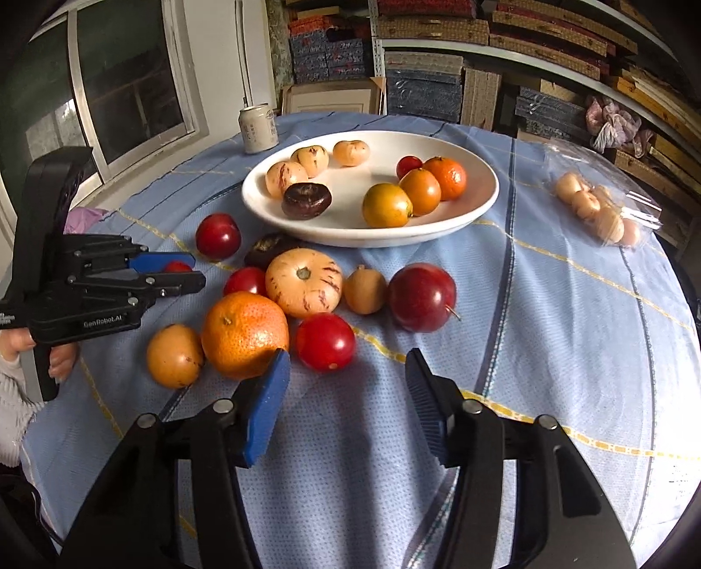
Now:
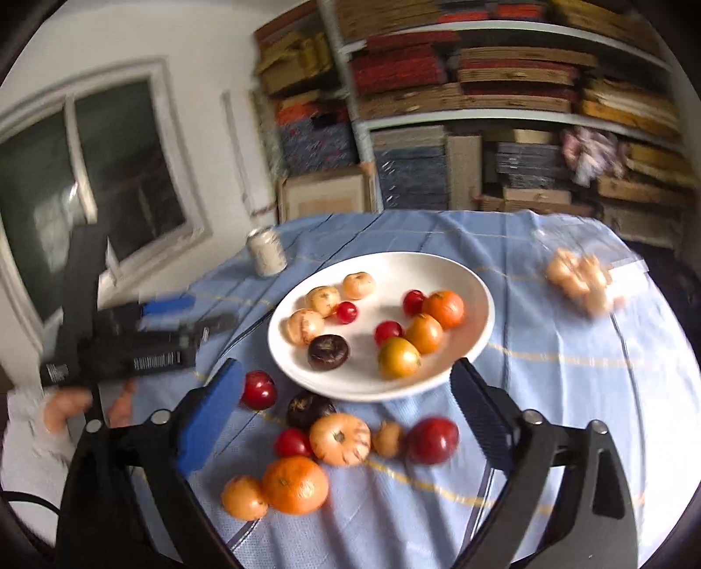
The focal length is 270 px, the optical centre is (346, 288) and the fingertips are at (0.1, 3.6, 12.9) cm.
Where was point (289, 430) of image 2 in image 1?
[244, 269]
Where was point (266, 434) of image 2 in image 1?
[219, 283]
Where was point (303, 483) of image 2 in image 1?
[253, 324]
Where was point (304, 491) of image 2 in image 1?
[253, 334]
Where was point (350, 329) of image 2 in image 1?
[335, 187]
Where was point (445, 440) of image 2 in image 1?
[438, 292]
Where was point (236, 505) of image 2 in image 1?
[159, 363]
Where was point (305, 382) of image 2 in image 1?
[273, 223]
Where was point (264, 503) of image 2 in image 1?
[195, 360]
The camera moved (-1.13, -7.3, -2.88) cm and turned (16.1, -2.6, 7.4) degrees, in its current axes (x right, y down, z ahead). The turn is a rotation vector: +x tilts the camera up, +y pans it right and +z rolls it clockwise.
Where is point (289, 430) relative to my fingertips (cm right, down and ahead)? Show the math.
Match in image 1: (244, 269)
Lens distortion: too large to triangulate
Depth by eye ≈ 19.4 cm
Right of the camera ≈ -4.6 cm
Down from the camera ≈ 11.5 cm
From the fingertips = (right, down, depth) − fingertips = (-4.6, 11.5, 19.4) − (0.1, 3.6, 12.9) = (-4.7, 7.9, 6.5) cm
Between the fingers? no
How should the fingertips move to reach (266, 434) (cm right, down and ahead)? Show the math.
Match in image 1: (219, 283)
Lens distortion: too large to triangulate
Depth by eye ≈ 21.8 cm
Right of the camera ≈ -7.5 cm
Down from the camera ≈ 13.7 cm
From the fingertips = (right, down, depth) − fingertips = (-7.5, 13.7, 21.8) − (0.1, 3.6, 12.9) = (-7.6, 10.1, 8.9) cm
Between the fingers? no
